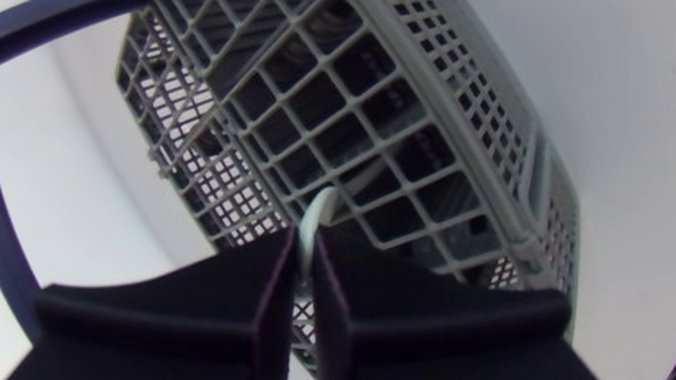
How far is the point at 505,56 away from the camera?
0.17 meters

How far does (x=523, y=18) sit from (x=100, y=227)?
614 mm

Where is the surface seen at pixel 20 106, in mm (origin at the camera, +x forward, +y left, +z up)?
(466, 562, 127)

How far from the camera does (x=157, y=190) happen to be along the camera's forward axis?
0.47 m

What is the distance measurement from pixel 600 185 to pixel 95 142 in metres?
0.69

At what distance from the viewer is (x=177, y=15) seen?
5.02 inches

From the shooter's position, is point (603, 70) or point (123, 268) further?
point (123, 268)

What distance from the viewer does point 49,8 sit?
91 mm

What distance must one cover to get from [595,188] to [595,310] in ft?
0.33

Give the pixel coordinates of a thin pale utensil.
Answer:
[315, 219]

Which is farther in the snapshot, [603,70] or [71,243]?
[71,243]

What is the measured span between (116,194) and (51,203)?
11.9 cm

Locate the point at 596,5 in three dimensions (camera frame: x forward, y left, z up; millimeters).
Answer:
(135, -133, 85)

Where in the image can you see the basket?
(417,118)

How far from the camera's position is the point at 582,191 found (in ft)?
0.60

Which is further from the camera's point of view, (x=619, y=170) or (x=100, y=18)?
(x=619, y=170)

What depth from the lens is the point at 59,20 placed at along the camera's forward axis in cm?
9.7

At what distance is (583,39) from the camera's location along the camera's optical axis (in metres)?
0.15

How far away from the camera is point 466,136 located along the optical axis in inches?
3.83
